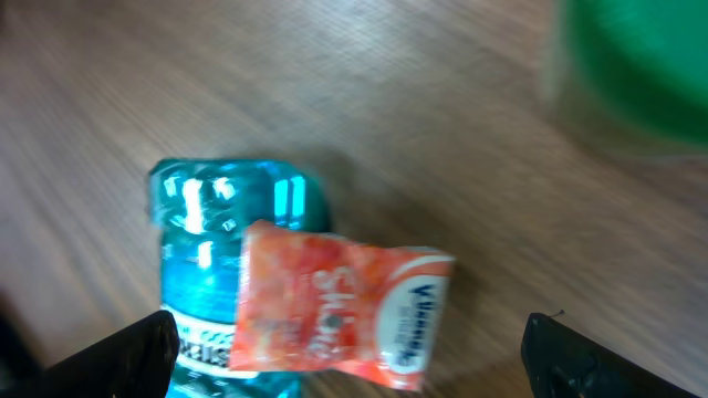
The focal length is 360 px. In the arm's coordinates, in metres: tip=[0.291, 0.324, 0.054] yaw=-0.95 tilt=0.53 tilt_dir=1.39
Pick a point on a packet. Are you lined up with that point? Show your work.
Packet: at (340, 297)
Spot straight below the gripper: (379, 299)
Offset right in the picture ≈ -0.012 m
Offset up in the picture ≈ 0.000 m
Picture right, in the arm's axes = (cos(yaw), sin(yaw)) = (cos(-0.95), sin(-0.95)) = (0.582, -0.813)
Picture up, in the arm's axes = (-sin(yaw), cos(yaw)) = (0.813, 0.582)
Move = offset right * picture right + offset up * picture up = -0.012 * (0.582, -0.813) + 0.000 * (0.813, 0.582) = (-0.007, 0.010) m
Target = tip + move = (0.291, 0.324) + (-0.007, 0.010) = (0.284, 0.334) m
Distance to move = sqrt((-0.007)^2 + 0.010^2) = 0.012 m
Lined up (within 0.02 m)? 0.012 < 0.02, so yes
